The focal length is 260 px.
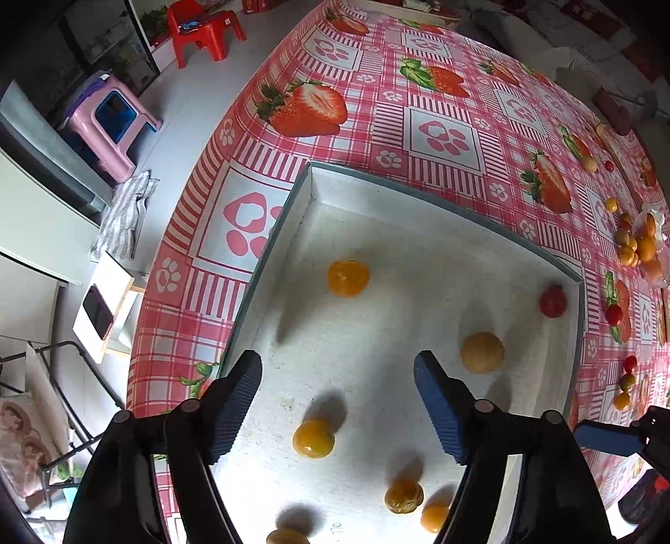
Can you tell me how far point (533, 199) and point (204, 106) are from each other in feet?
4.42

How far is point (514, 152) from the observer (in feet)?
0.63

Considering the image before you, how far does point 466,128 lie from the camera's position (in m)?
0.19

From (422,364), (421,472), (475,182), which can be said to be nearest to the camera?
(422,364)

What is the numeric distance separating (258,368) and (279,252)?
0.205ft

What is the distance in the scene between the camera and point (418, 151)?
18.1cm

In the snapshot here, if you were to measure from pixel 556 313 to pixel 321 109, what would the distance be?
0.820ft

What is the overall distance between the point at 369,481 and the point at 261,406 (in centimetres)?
7.8

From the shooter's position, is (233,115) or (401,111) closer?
(233,115)

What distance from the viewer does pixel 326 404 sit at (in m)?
0.13

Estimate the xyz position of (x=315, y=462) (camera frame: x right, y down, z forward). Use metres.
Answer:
(-0.013, 0.101, 0.122)

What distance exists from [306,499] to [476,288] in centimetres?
17.2

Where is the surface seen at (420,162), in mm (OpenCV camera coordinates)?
(65, -97, 178)

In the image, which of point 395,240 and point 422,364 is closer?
point 422,364

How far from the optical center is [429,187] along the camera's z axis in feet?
0.57

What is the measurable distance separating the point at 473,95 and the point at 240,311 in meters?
0.33

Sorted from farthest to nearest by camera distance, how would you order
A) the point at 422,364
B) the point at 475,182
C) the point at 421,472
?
the point at 475,182, the point at 421,472, the point at 422,364

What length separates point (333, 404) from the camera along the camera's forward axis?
0.433 feet

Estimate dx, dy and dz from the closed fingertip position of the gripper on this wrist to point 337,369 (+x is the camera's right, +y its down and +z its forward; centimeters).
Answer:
(0.0, 1.1, 0.6)

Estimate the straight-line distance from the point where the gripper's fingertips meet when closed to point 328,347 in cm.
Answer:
1.0

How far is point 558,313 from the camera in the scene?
138mm

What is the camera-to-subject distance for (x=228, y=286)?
0.468ft

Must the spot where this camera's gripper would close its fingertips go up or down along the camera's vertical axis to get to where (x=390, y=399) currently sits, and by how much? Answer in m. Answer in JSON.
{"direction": "down", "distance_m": 0.029}

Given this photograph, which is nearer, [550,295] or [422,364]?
[422,364]

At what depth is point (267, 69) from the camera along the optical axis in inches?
5.62

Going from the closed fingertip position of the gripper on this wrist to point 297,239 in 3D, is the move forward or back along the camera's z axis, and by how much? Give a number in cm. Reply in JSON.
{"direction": "forward", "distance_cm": 2.4}

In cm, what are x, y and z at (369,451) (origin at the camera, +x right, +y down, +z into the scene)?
(1.8, 9.5, 12.5)
